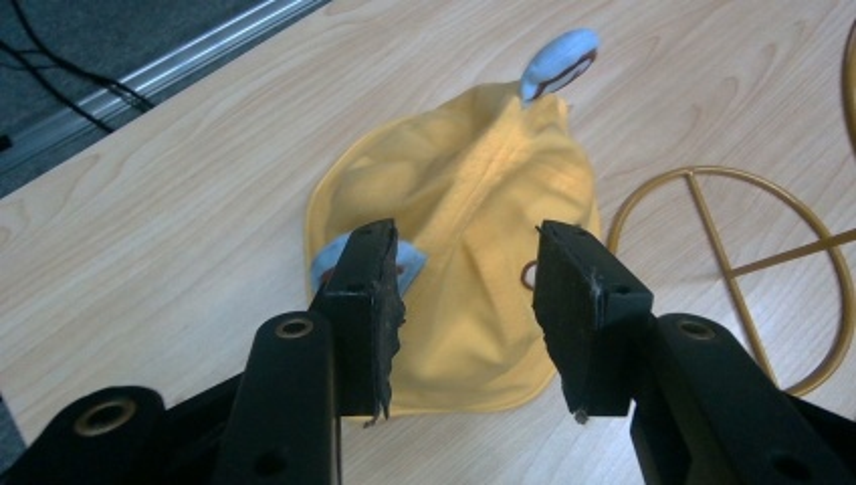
* **the padded blue ear at pixel [566, 55] major axis length:** 3 centimeters
* **the hat depth (from camera):** 16 centimeters
* **range the padded blue ear at pixel [566, 55] to the hat at pixel [473, 168]:** 6 centimeters
* **the padded blue ear at pixel [566, 55] distance from lens:** 17 centimeters
